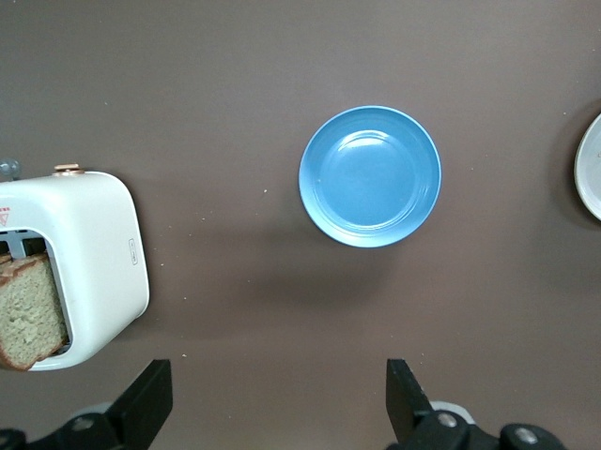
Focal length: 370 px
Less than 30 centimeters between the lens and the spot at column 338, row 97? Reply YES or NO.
NO
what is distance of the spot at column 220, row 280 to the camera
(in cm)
56.9
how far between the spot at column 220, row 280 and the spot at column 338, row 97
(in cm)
32.7
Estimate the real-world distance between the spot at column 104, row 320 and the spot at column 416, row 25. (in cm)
55.8
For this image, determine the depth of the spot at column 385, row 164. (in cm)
52.2
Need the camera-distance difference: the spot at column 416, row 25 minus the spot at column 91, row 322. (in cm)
6.9
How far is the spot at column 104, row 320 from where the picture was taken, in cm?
44.2
